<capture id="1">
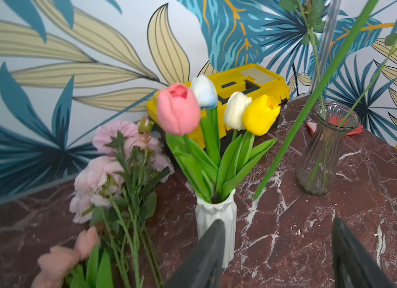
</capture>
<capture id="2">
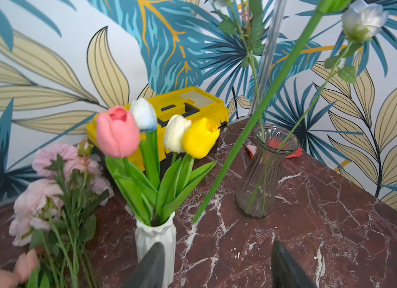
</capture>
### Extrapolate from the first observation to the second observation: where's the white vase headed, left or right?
Left

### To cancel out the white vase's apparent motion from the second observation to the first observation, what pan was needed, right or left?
Right

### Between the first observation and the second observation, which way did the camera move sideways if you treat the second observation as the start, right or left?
Left

